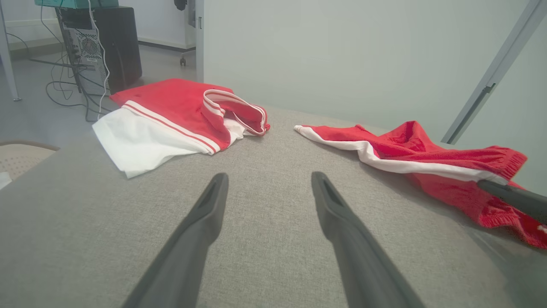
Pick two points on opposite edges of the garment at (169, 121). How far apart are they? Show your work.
True size: about 20.5 cm
Opposite edges: (100, 141), (244, 101)
Size in the image = sqrt((244 - 100)^2 + (141 - 101)^2) = 149 px
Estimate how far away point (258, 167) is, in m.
0.29
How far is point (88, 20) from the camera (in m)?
0.97
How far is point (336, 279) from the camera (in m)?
0.19
